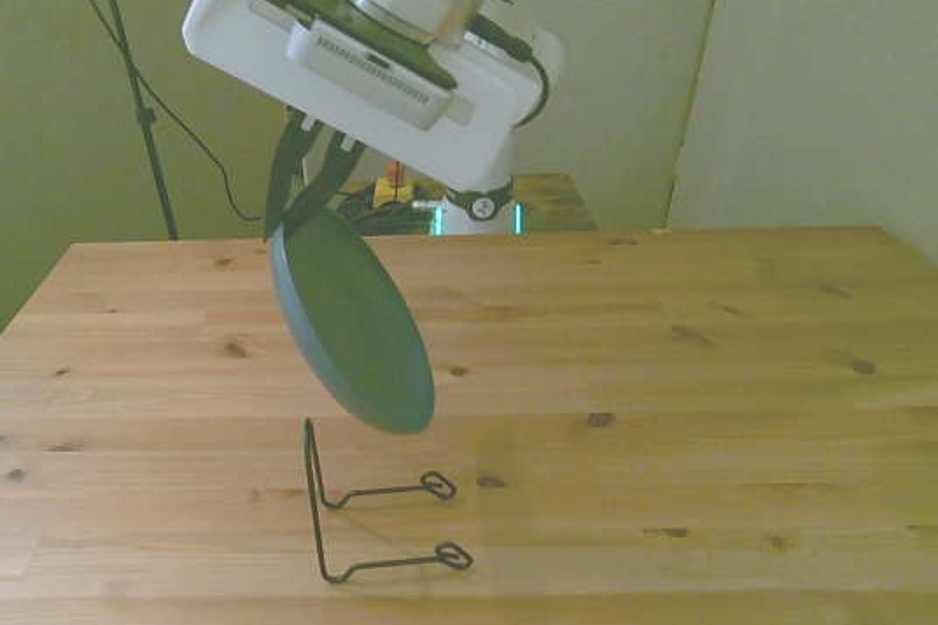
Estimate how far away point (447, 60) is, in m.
0.394
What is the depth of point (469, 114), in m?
0.415
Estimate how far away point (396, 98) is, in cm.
40.8
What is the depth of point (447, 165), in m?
0.431
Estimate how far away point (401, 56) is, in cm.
39.7
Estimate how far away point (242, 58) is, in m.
0.395
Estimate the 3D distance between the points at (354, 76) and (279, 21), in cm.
5.1
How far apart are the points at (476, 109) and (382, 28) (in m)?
0.076
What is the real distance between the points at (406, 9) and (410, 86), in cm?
5.7
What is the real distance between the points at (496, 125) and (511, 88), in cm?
2.3
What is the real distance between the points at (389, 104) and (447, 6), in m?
0.070
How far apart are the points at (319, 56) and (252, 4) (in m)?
0.045
